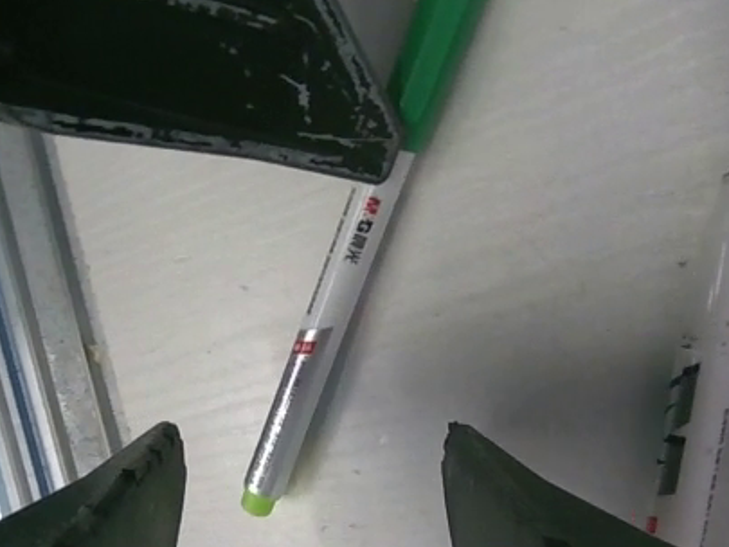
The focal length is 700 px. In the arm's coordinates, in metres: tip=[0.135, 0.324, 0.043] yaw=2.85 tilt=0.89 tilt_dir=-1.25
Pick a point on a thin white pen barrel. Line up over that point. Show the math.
Thin white pen barrel: at (373, 206)
Where the gripper would land: (375, 413)
Gap right in the picture ≈ 0.003 m
Gap up in the picture ≈ 0.049 m
Picture right, in the arm's axes = (cos(yaw), sin(yaw)) = (cos(2.85), sin(2.85)) = (-0.958, 0.287)
Picture up, in the arm's axes = (-sin(yaw), cos(yaw)) = (-0.287, -0.958)
Move = gap right × picture right + gap up × picture up = 0.003 × (-0.958, 0.287) + 0.049 × (-0.287, -0.958) = (-0.017, -0.046) m
Goal = tip + move = (0.135, 0.324) + (-0.017, -0.046) = (0.118, 0.278) m
Length of the move = √((-0.017)² + (-0.046)²) = 0.049 m
Already lined up (within 0.02 m)? 0.049 ≥ 0.02, so no
